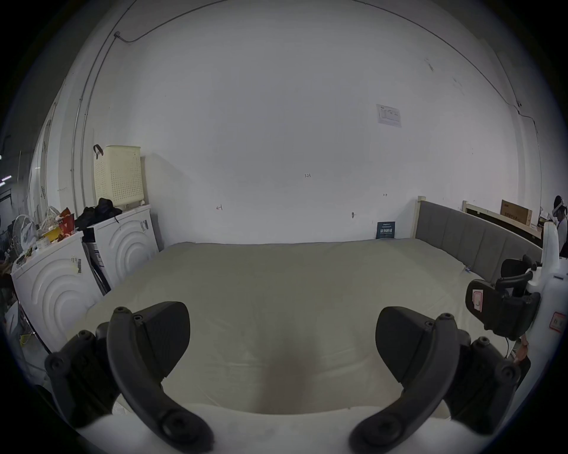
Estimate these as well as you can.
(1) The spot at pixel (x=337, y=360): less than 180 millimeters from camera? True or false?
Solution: false
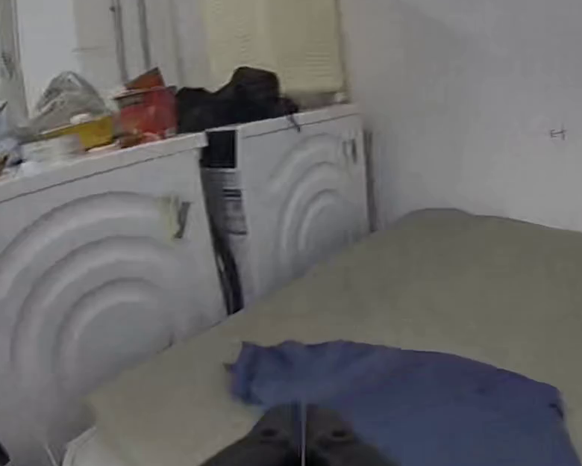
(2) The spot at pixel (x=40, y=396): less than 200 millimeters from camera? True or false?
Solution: false
